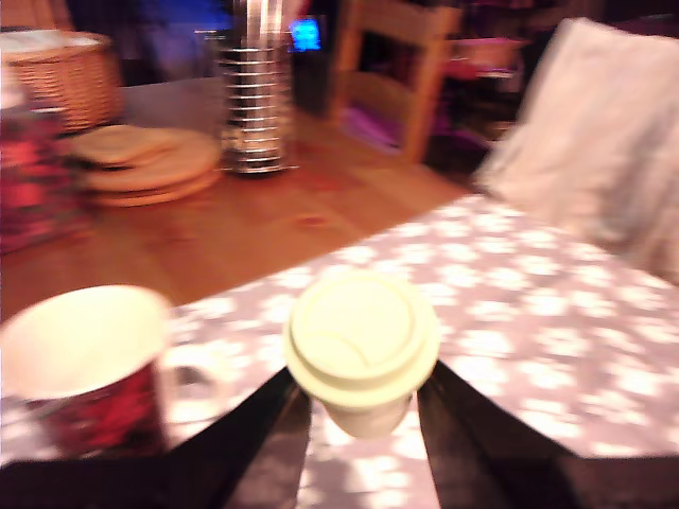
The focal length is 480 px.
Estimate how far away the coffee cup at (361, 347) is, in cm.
10.6
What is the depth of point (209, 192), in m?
0.565
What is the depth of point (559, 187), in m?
0.654
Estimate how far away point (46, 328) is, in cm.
26.4
